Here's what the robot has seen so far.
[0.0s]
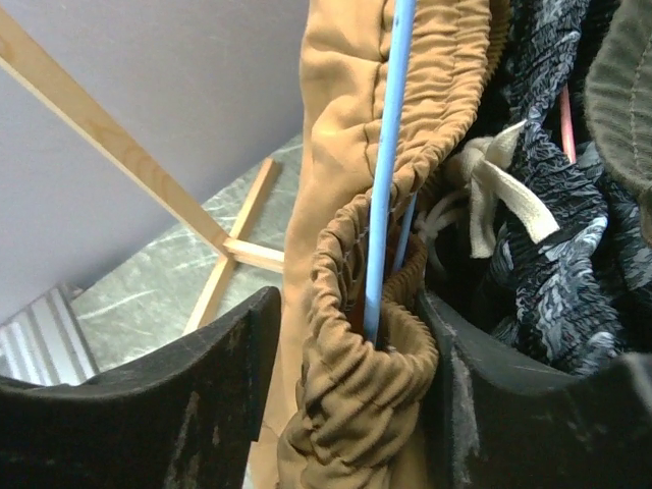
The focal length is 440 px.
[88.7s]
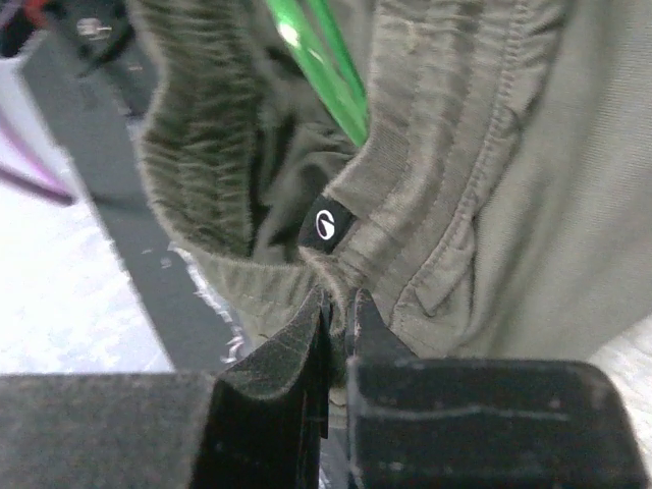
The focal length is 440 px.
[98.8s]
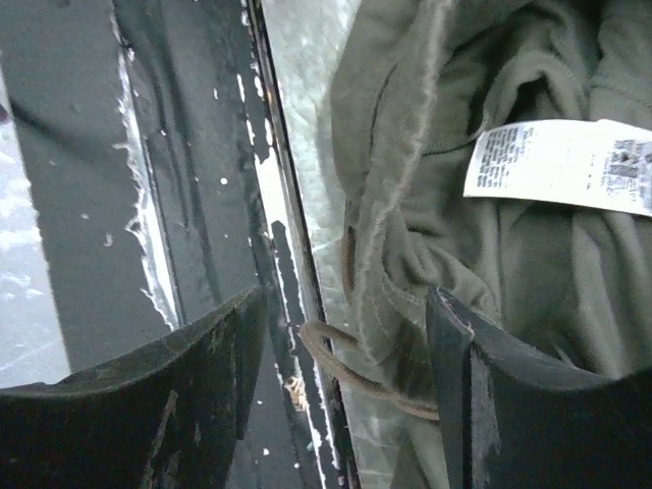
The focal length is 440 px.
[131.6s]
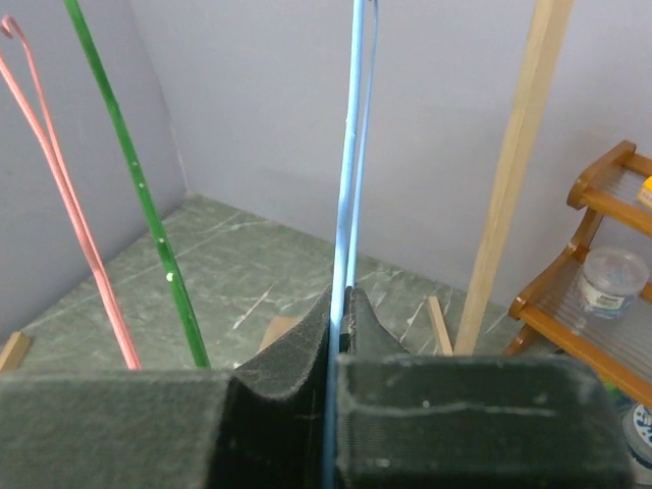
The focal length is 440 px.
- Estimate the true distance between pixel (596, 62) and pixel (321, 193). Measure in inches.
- Approx. 16.9 inches
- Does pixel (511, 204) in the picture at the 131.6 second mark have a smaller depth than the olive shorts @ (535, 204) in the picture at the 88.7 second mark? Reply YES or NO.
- NO
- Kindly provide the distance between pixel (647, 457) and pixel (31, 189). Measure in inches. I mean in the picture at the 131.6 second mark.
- Approx. 32.8 inches
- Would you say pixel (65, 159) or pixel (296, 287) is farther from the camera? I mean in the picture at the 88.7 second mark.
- Pixel (65, 159)
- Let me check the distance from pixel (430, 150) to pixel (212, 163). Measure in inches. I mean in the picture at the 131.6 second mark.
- Approx. 17.3 inches
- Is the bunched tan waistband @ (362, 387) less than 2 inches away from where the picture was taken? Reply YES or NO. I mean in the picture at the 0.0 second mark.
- NO
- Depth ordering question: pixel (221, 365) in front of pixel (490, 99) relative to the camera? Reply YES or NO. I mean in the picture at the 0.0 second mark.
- YES
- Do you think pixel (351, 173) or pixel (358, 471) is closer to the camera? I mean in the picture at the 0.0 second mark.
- Pixel (358, 471)
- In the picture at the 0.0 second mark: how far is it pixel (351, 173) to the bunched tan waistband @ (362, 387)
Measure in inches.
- Approx. 2.8 inches
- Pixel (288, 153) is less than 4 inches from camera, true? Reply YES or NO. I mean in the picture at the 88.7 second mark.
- NO
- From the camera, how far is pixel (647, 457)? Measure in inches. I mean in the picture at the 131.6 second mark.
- Approx. 16.4 inches
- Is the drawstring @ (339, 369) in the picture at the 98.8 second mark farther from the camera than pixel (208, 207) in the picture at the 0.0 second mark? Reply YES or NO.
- NO
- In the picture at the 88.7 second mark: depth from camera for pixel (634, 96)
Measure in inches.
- Approx. 5.6 inches
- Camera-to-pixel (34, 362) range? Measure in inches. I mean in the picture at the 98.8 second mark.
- Approx. 8.7 inches
